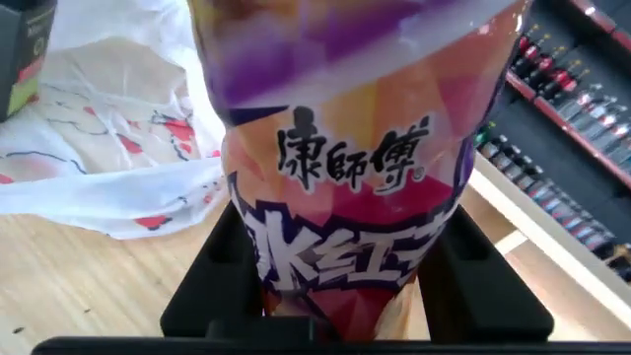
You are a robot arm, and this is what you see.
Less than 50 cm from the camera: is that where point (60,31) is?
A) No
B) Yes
B
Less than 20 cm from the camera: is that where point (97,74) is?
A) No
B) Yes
A
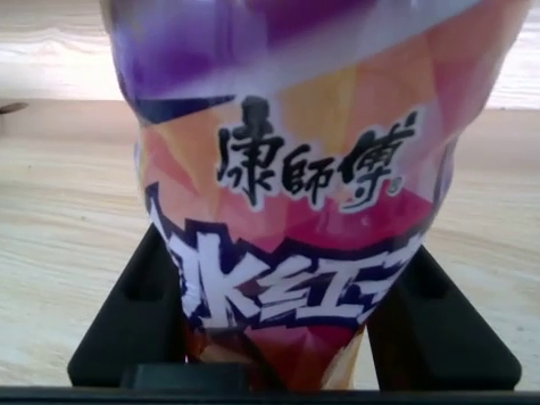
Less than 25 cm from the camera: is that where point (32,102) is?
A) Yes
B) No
B
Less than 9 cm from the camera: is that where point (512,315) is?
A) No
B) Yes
A
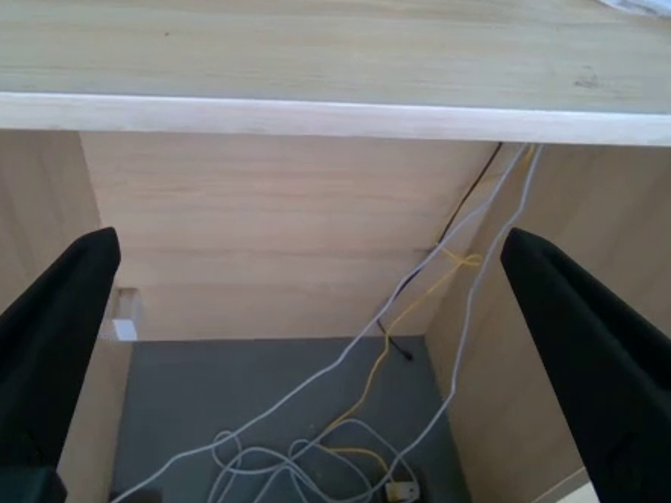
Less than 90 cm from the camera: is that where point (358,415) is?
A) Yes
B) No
B
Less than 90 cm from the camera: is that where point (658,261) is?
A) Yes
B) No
A
